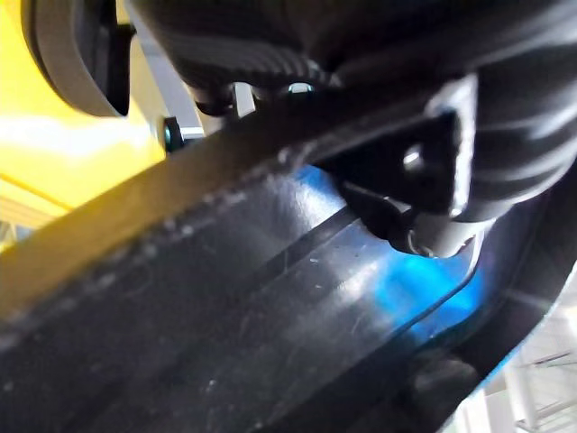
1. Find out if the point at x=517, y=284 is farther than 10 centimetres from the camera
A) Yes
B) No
A
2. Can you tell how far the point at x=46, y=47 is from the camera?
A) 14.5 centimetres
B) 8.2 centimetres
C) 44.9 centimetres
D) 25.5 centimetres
D
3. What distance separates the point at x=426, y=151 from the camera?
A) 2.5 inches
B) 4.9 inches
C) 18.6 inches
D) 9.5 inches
A
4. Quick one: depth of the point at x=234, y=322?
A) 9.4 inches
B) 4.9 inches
B
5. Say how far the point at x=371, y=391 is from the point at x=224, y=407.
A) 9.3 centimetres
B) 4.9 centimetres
A
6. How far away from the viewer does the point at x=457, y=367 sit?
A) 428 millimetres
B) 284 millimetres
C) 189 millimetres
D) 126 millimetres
C
